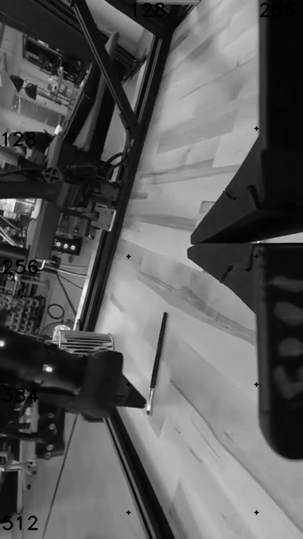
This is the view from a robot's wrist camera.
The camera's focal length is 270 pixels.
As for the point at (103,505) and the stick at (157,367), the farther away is the point at (103,505).
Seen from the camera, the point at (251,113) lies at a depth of 310 mm.
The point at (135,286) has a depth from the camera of 486 mm.
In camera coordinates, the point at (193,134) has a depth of 418 mm.
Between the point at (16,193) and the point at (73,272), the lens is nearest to the point at (16,193).
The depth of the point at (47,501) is 3370 mm.
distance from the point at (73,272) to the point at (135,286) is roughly 677 mm
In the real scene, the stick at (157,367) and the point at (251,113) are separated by 337 mm, point to point.
